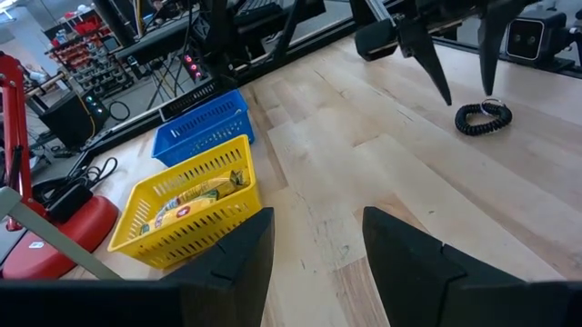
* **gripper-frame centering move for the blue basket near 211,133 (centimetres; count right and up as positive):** [-13, -4]
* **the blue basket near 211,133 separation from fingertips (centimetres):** 34
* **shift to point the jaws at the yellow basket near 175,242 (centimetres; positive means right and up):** [-13, -11]
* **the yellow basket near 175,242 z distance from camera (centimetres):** 29
